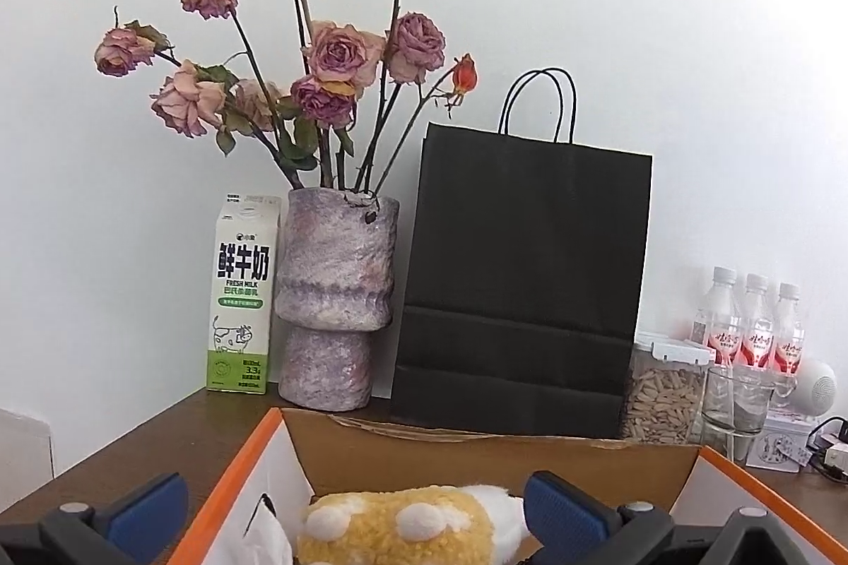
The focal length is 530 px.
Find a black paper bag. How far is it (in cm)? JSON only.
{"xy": [524, 297], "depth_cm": 52.6}
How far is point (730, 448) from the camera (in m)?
0.467
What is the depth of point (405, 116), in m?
0.601
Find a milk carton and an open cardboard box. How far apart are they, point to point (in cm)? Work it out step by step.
Milk carton: pixel (242, 297), depth ≈ 58.9 cm
Open cardboard box: pixel (503, 456), depth ≈ 34.5 cm
Offset across the image ≈ 26.4 cm
Depth offset = 58.9 - 34.5 = 24.4 cm
Straight-line distance = √(offset across the image² + depth offset²) = √(26.4² + 24.4²) = 35.9 cm
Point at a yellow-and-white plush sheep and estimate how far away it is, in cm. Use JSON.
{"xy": [411, 541], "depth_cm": 22.3}
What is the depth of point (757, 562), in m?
0.073
